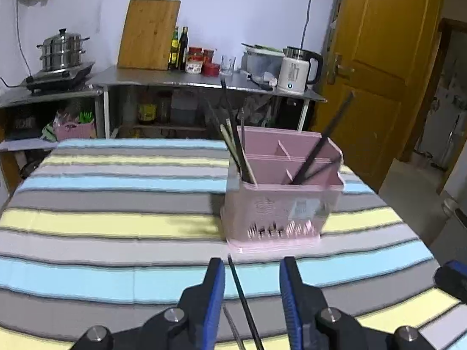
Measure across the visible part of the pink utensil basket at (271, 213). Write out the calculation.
True size ≈ 17.2 cm
Edge pixels: (277, 250), (288, 130)
Apparent size = √((288 − 277)² + (250 − 130)²) = 121 px
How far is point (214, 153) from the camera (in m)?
0.587
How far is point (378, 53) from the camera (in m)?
1.256
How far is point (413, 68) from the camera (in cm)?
135.6
